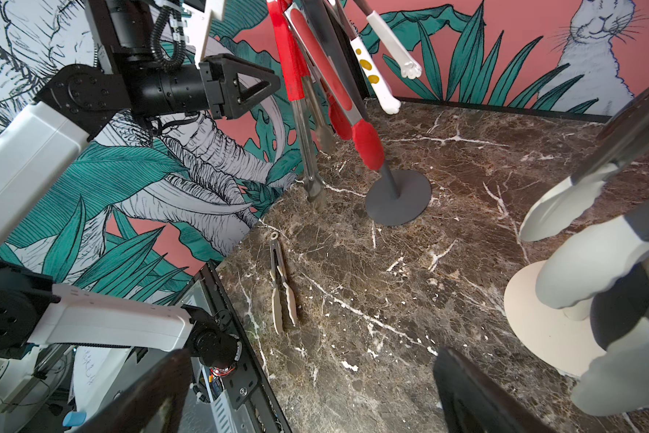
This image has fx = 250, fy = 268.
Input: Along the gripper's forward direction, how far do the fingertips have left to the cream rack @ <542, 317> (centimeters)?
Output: It's 17.7 centimeters.
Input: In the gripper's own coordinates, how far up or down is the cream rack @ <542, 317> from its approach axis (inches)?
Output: Move 6.5 inches down.
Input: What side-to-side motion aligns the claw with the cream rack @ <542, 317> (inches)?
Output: It's 12.1 inches right.
